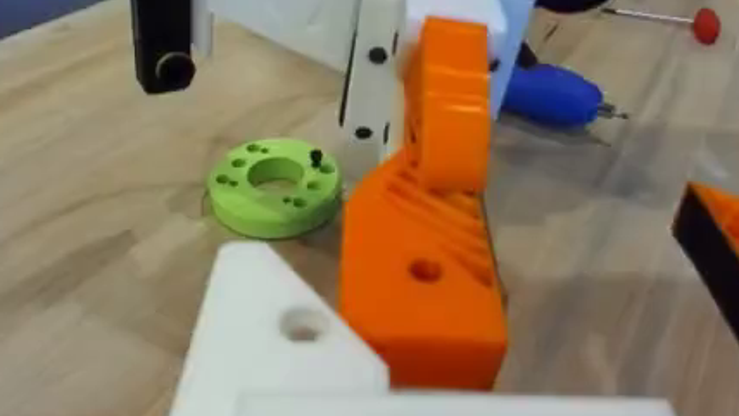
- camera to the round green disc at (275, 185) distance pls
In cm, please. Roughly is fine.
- It's roughly 44 centimeters from the lens.
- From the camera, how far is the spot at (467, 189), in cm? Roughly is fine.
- It's about 18 centimeters away.
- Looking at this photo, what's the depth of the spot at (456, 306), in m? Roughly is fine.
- The depth is 0.15 meters.
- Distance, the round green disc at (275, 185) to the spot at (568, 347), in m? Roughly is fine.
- Straight line: 0.22 meters.
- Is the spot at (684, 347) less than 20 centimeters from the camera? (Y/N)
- N.
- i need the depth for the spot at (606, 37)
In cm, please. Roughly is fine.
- 66 centimeters from the camera.
